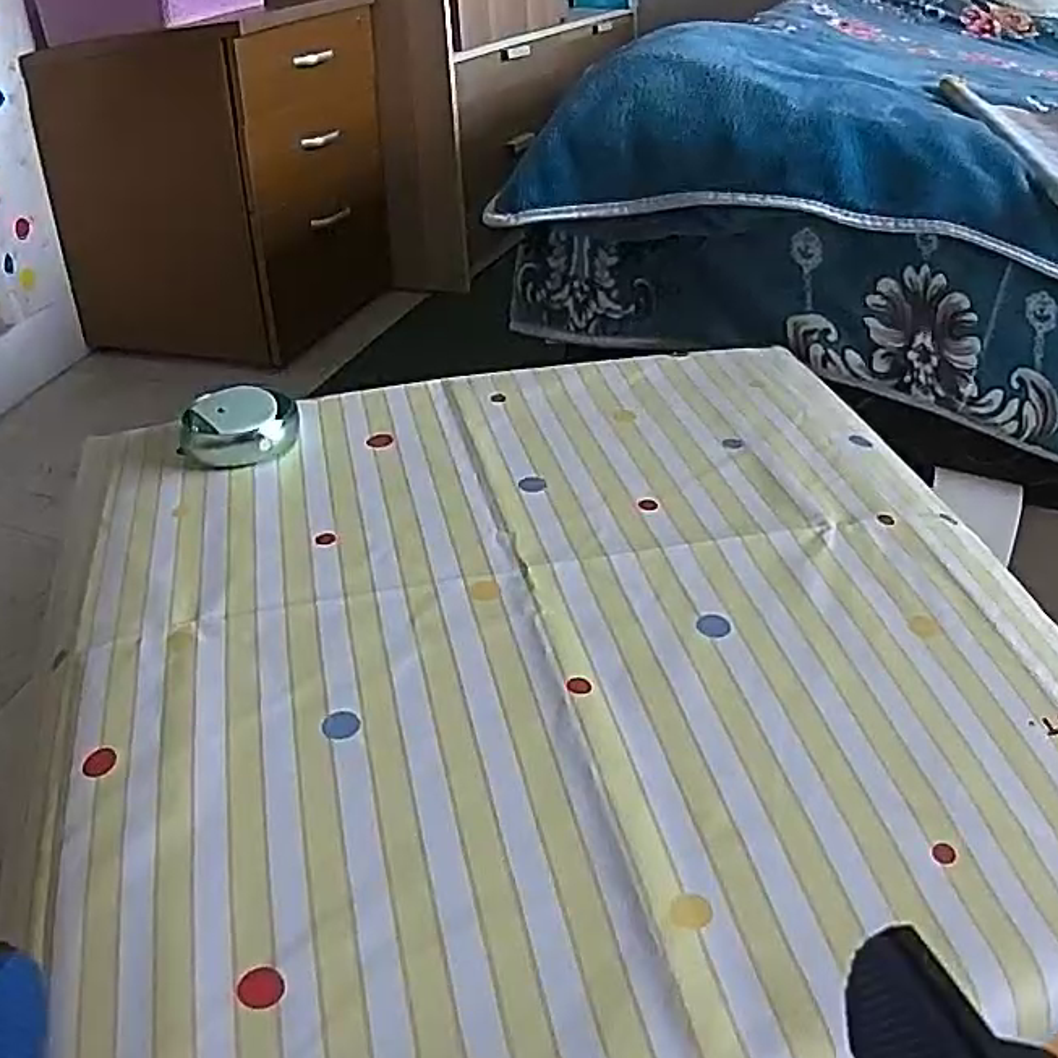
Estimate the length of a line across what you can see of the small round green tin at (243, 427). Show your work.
True size ≈ 6.3 cm
Opposite edges: (179, 427), (292, 427)
Size in the image = 292 - 179 = 113 px
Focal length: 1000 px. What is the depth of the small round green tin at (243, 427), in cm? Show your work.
Depth = focal length · true size / size in the image = 1000 · 6.3 / 113 = 55.8 cm
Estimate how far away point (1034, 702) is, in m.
0.361
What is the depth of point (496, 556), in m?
0.452
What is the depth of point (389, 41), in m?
1.432
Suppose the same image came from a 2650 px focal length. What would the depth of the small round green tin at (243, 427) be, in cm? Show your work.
Depth = focal length · true size / size in the image = 2650 · 6.3 / 113 = 147.7 cm
